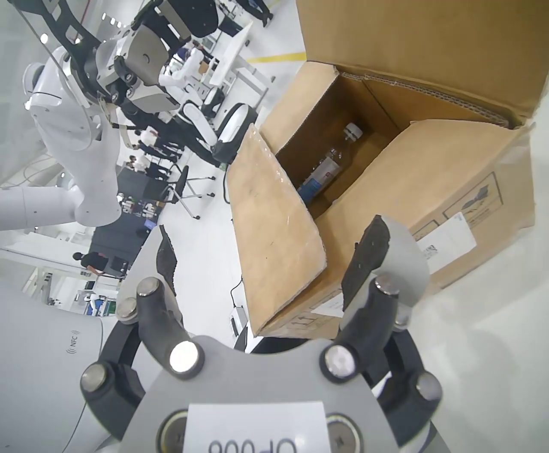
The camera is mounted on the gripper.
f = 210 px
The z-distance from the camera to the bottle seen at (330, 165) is 34.2 cm.
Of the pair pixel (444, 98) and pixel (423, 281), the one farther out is pixel (444, 98).
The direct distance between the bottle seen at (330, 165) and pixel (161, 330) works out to 33.6 cm.
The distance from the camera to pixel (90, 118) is 28.4 cm.
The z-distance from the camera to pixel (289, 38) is 235.9 cm.
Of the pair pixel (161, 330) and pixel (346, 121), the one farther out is pixel (346, 121).
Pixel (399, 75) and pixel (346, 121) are 17.4 cm apart.
